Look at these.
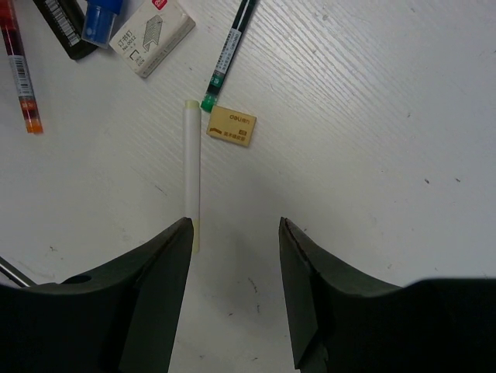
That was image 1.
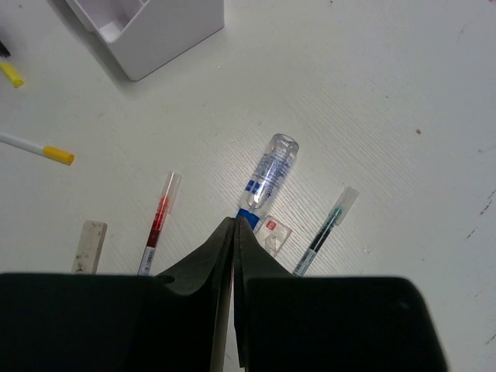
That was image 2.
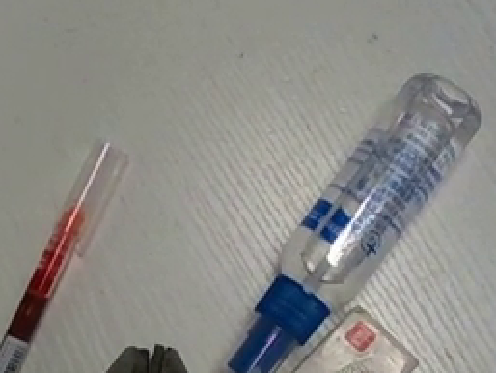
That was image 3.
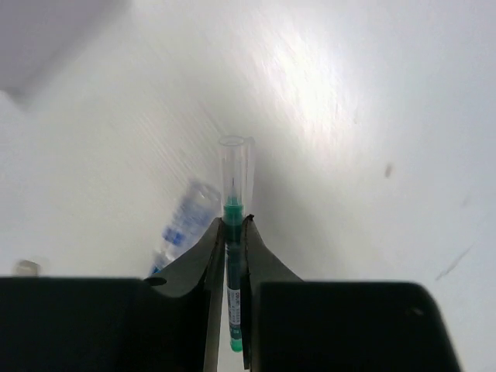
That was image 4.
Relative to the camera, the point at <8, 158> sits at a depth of 0.315 m.
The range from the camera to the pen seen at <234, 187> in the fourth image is 0.294 m.
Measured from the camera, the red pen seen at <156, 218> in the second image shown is 0.322 m away.
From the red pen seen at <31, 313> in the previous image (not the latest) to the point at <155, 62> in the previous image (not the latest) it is 0.113 m.
